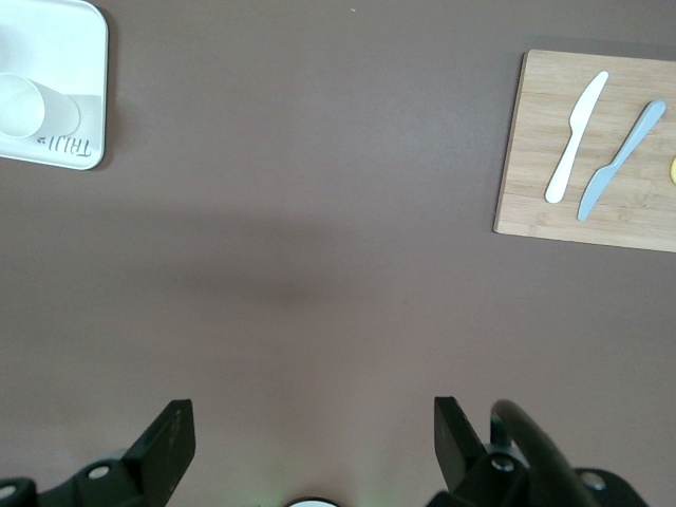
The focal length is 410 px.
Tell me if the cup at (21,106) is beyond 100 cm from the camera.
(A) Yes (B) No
(B) No
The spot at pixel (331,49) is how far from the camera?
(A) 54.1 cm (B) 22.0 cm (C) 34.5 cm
(A) 54.1 cm
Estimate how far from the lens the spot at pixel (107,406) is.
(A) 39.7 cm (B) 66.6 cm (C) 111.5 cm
(B) 66.6 cm
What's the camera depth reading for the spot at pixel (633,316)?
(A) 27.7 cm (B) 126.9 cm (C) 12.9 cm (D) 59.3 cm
(D) 59.3 cm
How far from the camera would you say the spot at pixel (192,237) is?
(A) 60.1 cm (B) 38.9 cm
(A) 60.1 cm
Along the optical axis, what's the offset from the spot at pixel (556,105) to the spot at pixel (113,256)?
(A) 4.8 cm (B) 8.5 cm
(B) 8.5 cm
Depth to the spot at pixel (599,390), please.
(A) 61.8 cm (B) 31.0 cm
(A) 61.8 cm
